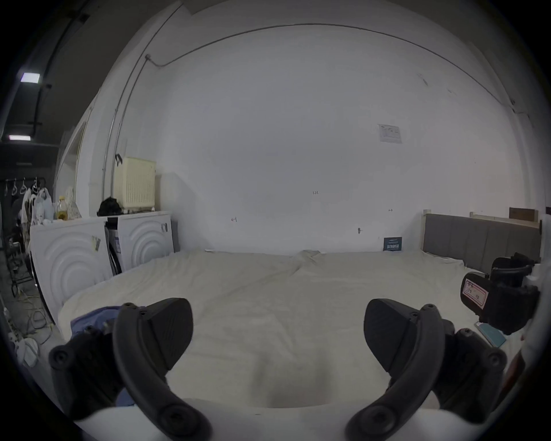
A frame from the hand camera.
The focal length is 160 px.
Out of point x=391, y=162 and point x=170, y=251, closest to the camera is point x=391, y=162.
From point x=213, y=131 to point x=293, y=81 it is 33.8 in.
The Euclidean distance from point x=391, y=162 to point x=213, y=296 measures 57.6 in.
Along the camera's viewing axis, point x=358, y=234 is 44.8 in out.
